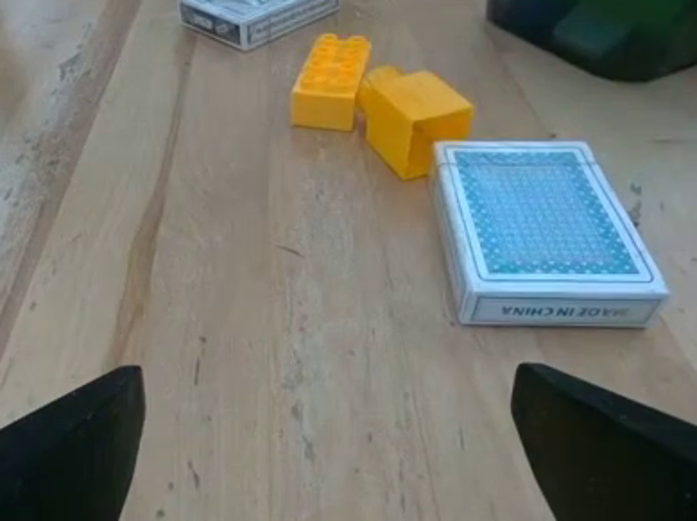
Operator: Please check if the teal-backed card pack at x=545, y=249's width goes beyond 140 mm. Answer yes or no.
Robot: No
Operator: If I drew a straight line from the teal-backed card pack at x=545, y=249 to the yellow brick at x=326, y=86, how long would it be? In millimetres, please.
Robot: 139 mm
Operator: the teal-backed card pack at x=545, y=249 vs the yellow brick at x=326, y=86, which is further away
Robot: The yellow brick
